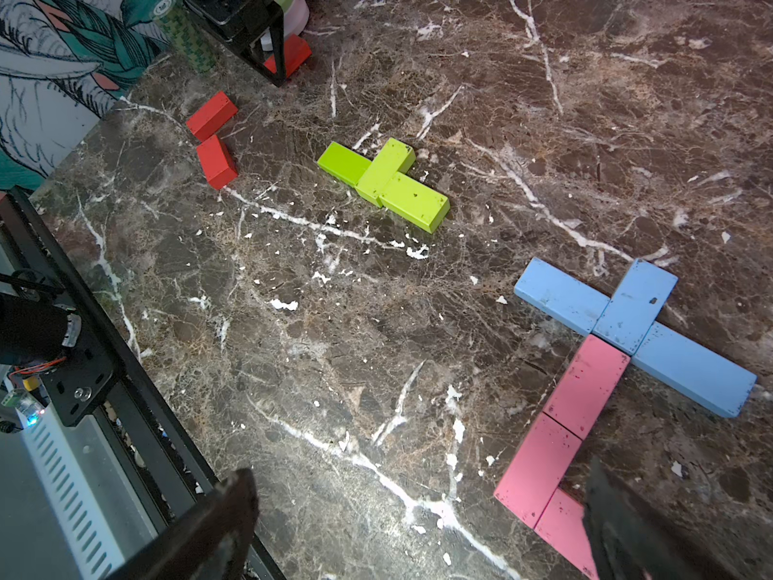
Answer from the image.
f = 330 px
If the hand keeps moving straight where it points, how far until the fingertips are level with the pink block at (578,399)?
a) 7.1cm
b) 22.2cm
c) 15.2cm
d) 10.4cm
Answer: d) 10.4cm
Tell me whether the lime green block at (407,198) is above or below the gripper axis in the wrist view, and how far.
a) 3.1cm up
b) 3.1cm down
Answer: a) 3.1cm up
Would the hand remain short of the lime green block at (407,198) following a 10cm forward move along its axis?
a) No
b) Yes
Answer: b) Yes
how far left or right do the fingers have to go to be in line with the lime green block at (407,198)
I need it in centimeters.
Answer: 1.1cm to the left.
Sideways, where's the pink block at (578,399) compared to the fingertips?
a) 10.6cm to the right
b) 10.6cm to the left
Answer: a) 10.6cm to the right
